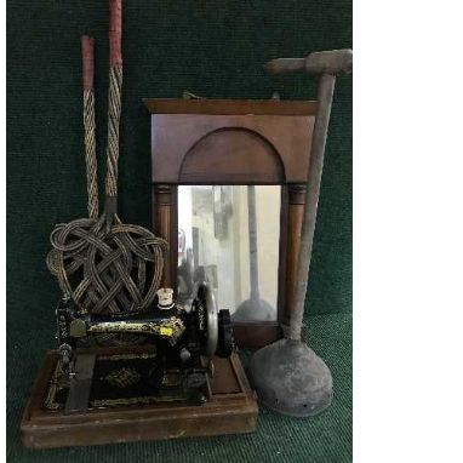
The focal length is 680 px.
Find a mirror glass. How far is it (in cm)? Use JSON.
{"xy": [230, 246], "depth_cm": 154.7}
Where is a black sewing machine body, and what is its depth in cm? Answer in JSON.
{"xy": [141, 369], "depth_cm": 137.6}
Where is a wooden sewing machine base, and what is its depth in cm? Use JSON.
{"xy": [142, 418], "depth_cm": 125.8}
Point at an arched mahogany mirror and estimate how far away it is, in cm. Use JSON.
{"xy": [233, 201], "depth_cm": 151.7}
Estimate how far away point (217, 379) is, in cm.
134.8
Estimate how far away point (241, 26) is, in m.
1.548
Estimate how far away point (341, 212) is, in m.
1.682
